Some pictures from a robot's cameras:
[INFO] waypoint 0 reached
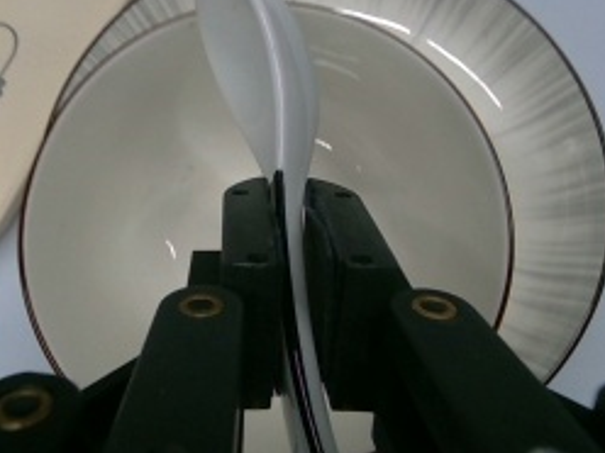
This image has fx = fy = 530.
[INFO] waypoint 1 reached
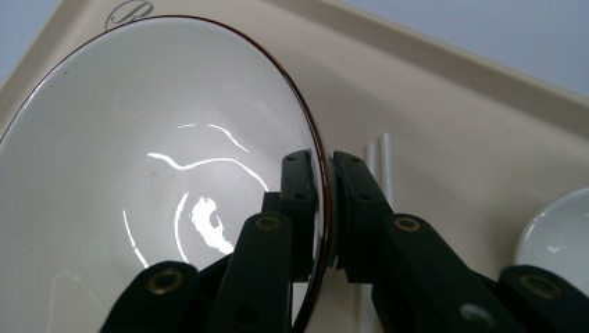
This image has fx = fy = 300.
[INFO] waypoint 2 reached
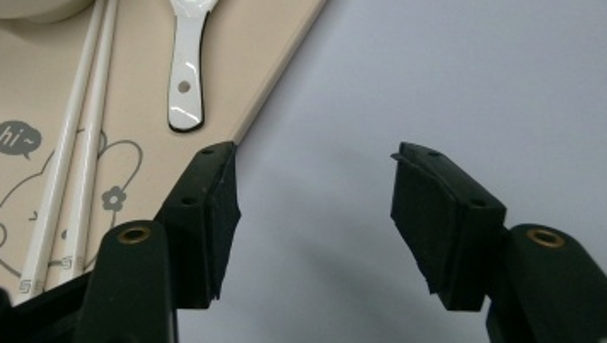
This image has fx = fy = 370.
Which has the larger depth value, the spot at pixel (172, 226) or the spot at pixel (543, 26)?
the spot at pixel (543, 26)

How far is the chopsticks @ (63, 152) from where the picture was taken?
roughly 169 mm

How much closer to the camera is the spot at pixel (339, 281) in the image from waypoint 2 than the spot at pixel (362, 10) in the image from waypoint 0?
65 mm

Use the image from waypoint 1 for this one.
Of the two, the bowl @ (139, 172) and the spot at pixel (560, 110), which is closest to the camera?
the spot at pixel (560, 110)

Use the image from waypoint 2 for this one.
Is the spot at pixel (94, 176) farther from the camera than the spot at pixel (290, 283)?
yes

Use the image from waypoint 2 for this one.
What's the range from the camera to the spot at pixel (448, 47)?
roughly 185 mm

